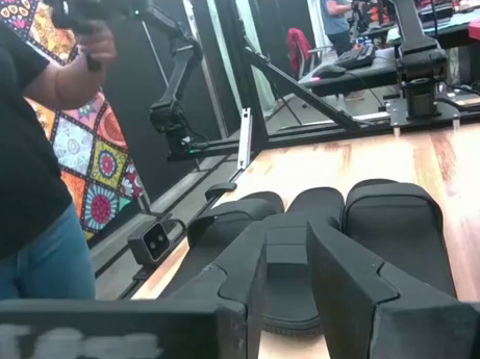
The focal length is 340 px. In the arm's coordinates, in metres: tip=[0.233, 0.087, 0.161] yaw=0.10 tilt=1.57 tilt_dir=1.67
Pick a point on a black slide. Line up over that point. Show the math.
Black slide: pixel (394, 220)
Where the gripper would land: below the image
Error right in the image ≈ 0.108 m
Error up in the image ≈ 0.222 m
Image right, in the arm's axes = (cos(yaw), sin(yaw)) = (cos(0.10), sin(0.10)) = (0.995, 0.100)
Image up, in the arm's axes = (-sin(yaw), cos(yaw)) = (-0.100, 0.995)
Move = error right * image right + error up * image up = 0.108 * (0.995, 0.100) + 0.222 * (-0.100, 0.995) = (0.085, 0.232) m
New position = tip + move = (0.233, 0.087) + (0.085, 0.232) = (0.318, 0.319) m
Distance to move = sqrt(0.085^2 + 0.232^2) = 0.247 m
Lined up before the move (within 0.02 m)? 0.247 >= 0.02, so no
